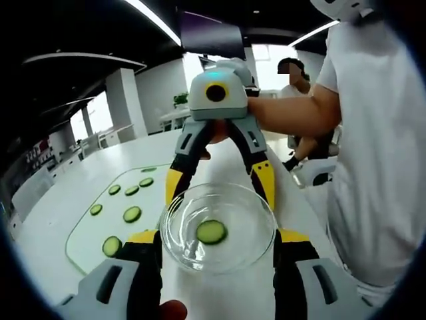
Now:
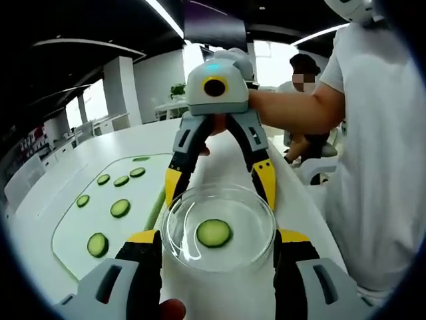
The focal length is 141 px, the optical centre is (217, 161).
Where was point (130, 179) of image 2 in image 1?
[140, 188]
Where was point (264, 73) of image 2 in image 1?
[264, 77]
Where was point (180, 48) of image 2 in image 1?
[179, 57]
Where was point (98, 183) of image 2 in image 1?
[110, 193]
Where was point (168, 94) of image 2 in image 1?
[172, 103]
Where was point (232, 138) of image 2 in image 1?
[232, 143]
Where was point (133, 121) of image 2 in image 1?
[138, 132]
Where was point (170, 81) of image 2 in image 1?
[173, 90]
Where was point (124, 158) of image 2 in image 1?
[132, 169]
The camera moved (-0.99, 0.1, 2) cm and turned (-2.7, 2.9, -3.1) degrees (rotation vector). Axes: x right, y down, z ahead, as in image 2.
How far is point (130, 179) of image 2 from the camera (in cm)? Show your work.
In image 1: (140, 188)
Lens distortion: too large to triangulate
Depth ~ 21.1 cm
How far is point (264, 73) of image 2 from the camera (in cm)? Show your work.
In image 1: (264, 77)
Lens distortion: too large to triangulate
Depth ~ 367.5 cm
